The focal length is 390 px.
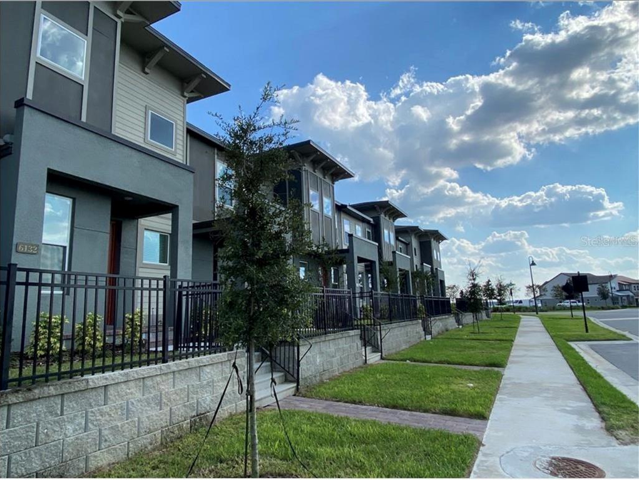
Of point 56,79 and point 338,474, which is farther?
point 56,79

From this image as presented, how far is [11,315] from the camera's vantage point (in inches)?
143

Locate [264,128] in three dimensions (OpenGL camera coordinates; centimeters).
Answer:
(-61, 124, -439)

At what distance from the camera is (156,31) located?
10.2 metres

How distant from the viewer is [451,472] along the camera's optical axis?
390 cm

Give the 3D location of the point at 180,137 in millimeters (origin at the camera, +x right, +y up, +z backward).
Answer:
(-4064, 2993, -11511)

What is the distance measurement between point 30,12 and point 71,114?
6.33 ft

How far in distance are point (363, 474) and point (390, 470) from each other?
0.28m

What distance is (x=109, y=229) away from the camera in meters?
8.81

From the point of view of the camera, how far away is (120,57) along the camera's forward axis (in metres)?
10.0

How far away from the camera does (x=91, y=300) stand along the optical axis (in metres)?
8.13

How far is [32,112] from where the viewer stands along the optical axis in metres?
6.25

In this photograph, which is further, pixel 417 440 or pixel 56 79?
pixel 56 79

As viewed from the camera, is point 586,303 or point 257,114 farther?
point 586,303

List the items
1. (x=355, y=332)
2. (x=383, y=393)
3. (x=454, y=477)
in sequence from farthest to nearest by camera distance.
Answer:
1. (x=355, y=332)
2. (x=383, y=393)
3. (x=454, y=477)

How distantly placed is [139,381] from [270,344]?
66.8 inches

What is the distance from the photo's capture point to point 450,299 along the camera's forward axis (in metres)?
26.1

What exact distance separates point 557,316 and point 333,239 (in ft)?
117

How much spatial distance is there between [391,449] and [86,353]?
16.2 feet

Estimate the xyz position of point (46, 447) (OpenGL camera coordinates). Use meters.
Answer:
(-2.51, -1.91, -3.62)

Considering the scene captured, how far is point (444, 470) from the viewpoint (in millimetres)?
3928

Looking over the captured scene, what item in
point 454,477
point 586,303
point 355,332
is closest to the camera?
point 454,477

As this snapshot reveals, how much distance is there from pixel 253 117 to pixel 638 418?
676 centimetres
